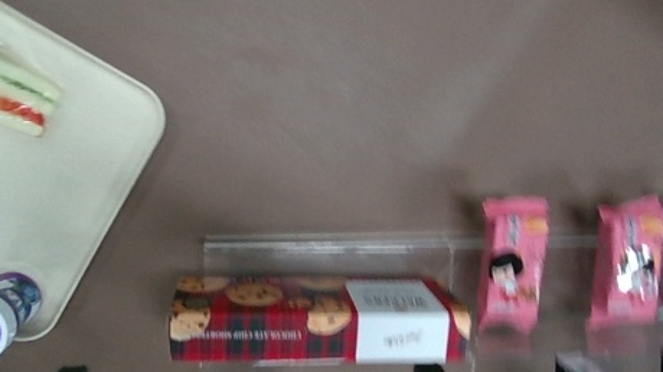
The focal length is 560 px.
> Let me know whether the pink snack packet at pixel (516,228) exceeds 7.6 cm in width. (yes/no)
no
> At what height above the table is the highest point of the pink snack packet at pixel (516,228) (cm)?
6.6
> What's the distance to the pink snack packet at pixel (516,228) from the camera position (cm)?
48.3
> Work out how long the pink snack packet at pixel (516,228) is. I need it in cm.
11.5
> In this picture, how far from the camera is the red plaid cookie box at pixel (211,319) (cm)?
42.1
